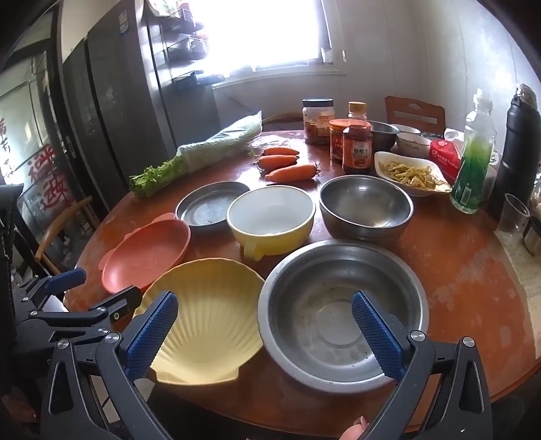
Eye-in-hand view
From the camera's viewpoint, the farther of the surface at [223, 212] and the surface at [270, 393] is the surface at [223, 212].
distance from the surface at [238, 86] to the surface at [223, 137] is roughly 39.8 inches
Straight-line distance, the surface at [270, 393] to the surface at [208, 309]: 4.4 inches.
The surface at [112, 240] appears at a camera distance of 13.5 inches.
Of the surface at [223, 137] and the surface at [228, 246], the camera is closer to the surface at [228, 246].
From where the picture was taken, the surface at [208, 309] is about 8.2 inches away.
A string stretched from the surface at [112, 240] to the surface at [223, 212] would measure 9.8 inches.
